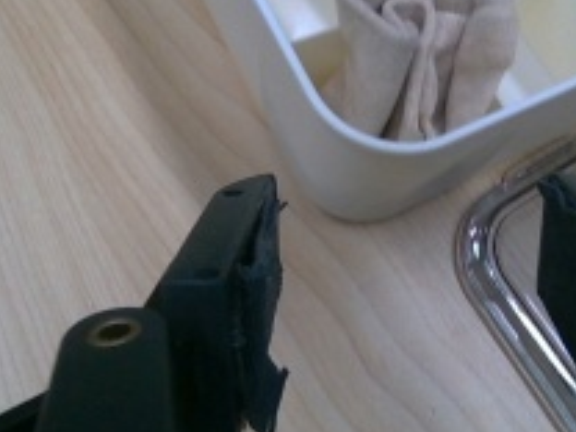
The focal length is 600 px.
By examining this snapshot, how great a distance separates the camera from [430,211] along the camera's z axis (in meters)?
0.228

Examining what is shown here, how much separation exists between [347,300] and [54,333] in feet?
0.318

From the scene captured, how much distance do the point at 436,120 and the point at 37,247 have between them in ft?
0.464

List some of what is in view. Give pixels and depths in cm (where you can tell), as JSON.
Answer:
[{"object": "cloth", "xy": [419, 40], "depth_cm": 17.4}, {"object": "clear lid", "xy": [522, 303]}]

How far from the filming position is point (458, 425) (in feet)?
0.666

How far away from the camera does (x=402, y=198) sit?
200 mm

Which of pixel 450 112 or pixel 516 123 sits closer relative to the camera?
pixel 516 123

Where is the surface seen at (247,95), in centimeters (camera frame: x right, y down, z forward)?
(-1.5, -4.8, 24.0)

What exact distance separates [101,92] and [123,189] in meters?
0.042

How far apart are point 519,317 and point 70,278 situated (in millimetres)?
157

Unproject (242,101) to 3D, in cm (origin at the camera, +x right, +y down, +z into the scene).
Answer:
(-1.7, -4.6, 23.9)

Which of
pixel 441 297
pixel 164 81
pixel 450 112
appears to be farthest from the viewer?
pixel 164 81

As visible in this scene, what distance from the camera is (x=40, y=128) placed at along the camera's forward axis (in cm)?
23.1

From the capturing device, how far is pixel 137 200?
22.3 cm

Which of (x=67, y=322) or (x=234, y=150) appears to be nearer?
(x=67, y=322)

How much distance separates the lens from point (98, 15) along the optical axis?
249mm

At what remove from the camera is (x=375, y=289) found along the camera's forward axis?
0.217m

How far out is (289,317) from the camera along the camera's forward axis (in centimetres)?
21.2
